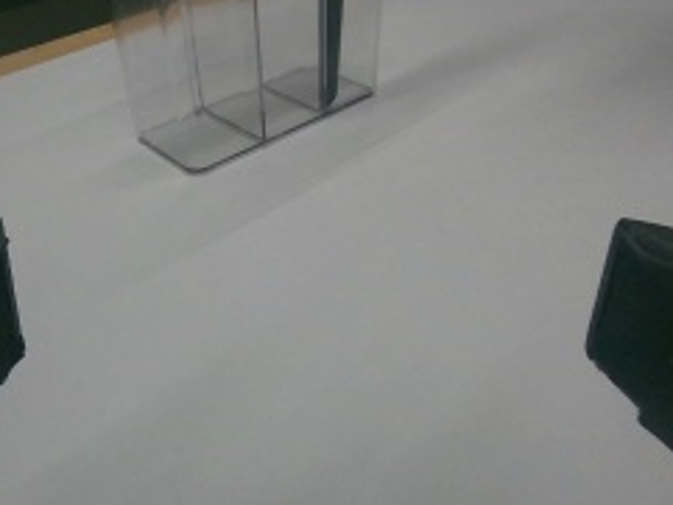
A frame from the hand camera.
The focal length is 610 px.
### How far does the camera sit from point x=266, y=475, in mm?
165 millimetres

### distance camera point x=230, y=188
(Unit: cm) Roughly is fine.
28 centimetres

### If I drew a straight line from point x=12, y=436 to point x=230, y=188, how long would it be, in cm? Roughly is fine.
15 centimetres

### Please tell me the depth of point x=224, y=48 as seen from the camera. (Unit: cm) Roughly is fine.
26 centimetres

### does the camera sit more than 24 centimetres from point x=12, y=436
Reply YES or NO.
NO

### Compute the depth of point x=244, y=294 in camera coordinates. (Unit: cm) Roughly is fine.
22 centimetres

